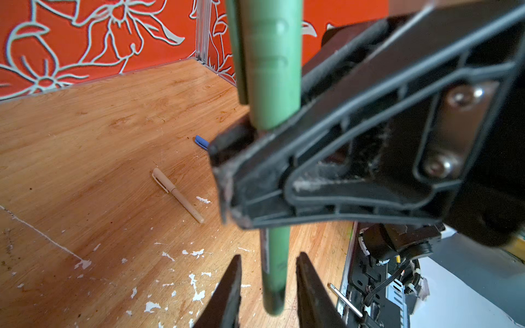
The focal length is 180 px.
<question>Leave the leftmost of the two items and take the other. Which one gets taken, the green pen at 265,24 or the tan pen at 161,179?</question>
<answer>The green pen.</answer>
<question>If the green pen at 265,24 were shoved sideways into the tan pen at 161,179, which side of the green pen at 265,24 would take the hit, right or left, as the camera sees it?</question>
<answer>Left.</answer>
<question>If something moved straight from the lens to each object at the same pace, which trip, to the tan pen at 161,179 or the green pen at 265,24, would be quicker?</question>
<answer>The green pen.</answer>
